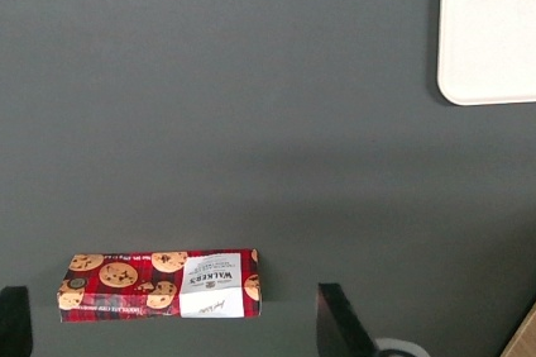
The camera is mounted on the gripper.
the red cookie box at [161, 284] separation from fingertips: 0.45 meters
